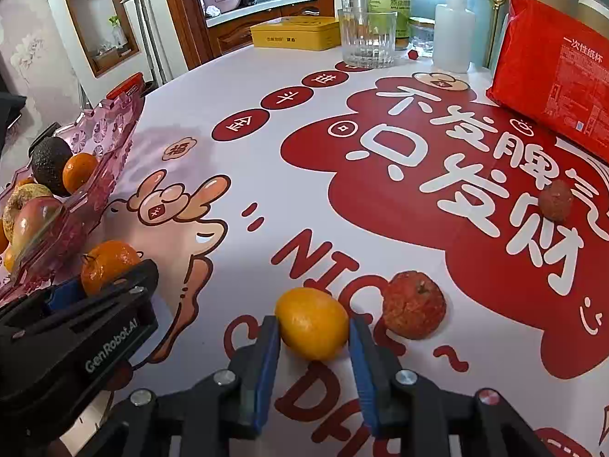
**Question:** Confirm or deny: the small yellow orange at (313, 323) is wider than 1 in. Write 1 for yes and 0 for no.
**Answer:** 1

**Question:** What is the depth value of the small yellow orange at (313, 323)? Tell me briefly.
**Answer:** Roughly 4.6 in from the viewpoint.

